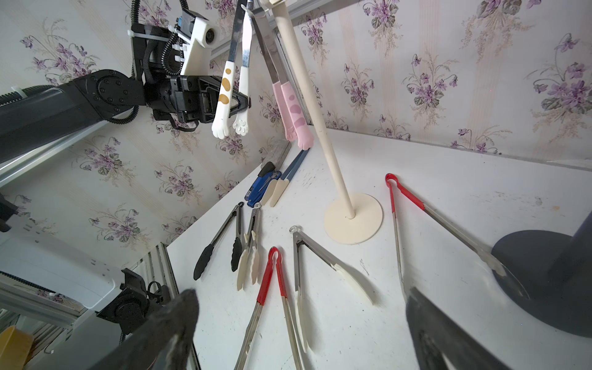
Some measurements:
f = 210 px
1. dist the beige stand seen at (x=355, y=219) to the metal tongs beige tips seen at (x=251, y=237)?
Going straight from the beige stand seen at (x=355, y=219) to the metal tongs beige tips seen at (x=251, y=237) covers 0.270 m.
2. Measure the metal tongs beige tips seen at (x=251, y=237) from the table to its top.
The metal tongs beige tips seen at (x=251, y=237) stands 0.031 m high.
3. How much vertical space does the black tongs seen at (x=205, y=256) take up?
In this pose, the height of the black tongs seen at (x=205, y=256) is 0.032 m.
